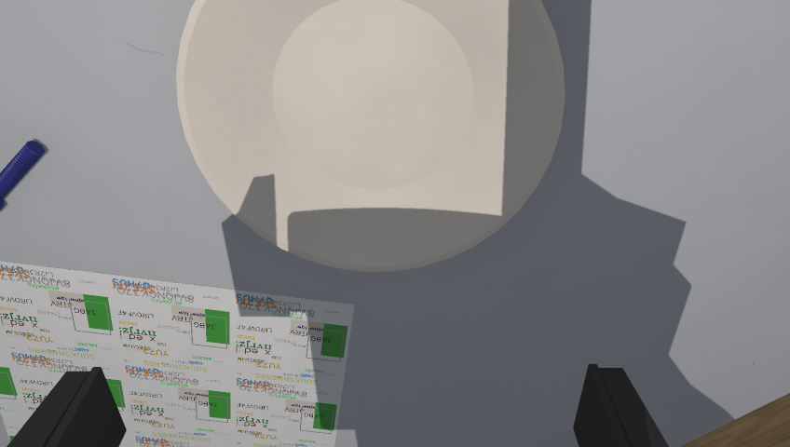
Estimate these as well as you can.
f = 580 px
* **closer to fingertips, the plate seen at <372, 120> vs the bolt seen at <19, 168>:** the plate
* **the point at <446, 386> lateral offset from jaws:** 0.040 m right
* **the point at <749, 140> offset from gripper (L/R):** 0.165 m right
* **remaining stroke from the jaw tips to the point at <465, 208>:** 0.147 m
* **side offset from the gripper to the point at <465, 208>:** 0.040 m right
